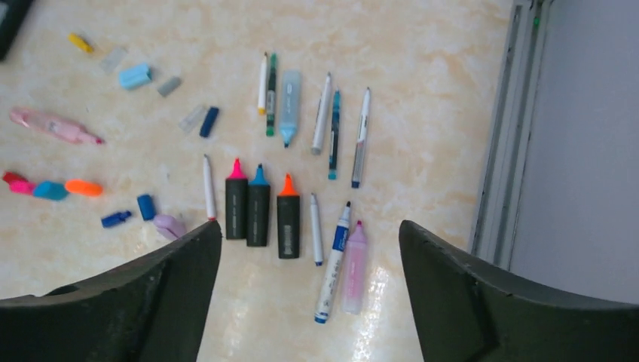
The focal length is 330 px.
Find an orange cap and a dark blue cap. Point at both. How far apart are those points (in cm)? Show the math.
Orange cap: at (76, 186), depth ≈ 38.8 cm
Dark blue cap: at (145, 201), depth ≈ 39.8 cm
Gap across the image ≈ 8.1 cm
Depth gap = 39.8 − 38.8 = 1.0 cm
Total distance = √(gap across the image² + depth gap²) = √(8.1² + 1.0²) = 8.2 cm
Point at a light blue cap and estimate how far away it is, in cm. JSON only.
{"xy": [50, 190], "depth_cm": 39.3}
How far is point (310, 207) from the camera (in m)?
0.40
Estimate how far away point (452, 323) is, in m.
0.09
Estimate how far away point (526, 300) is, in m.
0.06
